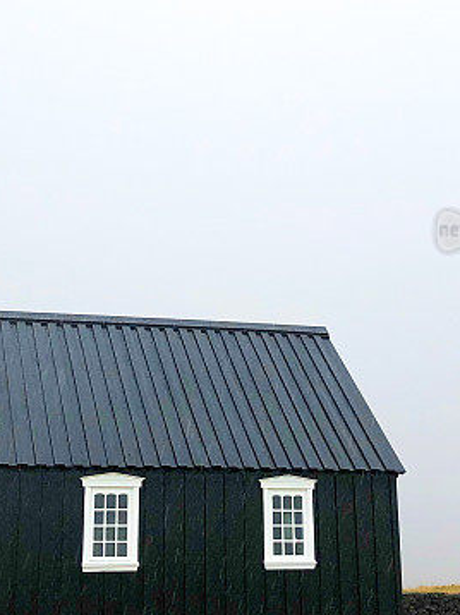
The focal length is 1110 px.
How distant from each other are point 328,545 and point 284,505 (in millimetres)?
1300

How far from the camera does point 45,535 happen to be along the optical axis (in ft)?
78.1

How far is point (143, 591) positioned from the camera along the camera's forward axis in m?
24.1

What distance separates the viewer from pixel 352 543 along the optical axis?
82.9 ft

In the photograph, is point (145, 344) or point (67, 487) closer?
point (67, 487)

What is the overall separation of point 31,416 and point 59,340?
333 centimetres

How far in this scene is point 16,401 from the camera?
84.5ft

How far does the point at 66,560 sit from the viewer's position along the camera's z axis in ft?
78.0

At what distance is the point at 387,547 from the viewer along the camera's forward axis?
25400 mm

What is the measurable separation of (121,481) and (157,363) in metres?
4.54

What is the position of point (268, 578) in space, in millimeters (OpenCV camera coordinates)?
(834, 5867, 24690)

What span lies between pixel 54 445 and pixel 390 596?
8141mm

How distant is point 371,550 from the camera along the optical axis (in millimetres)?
25322

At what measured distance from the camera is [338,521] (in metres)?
25.3

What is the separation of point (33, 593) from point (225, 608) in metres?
4.10

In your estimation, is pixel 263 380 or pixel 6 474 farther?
pixel 263 380

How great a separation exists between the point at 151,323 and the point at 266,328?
124 inches

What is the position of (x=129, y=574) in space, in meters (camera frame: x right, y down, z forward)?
(-2.14, 5.66, 24.08)

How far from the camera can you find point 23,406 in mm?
25595

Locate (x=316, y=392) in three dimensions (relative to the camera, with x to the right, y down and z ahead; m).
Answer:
(2.17, 2.14, 28.24)
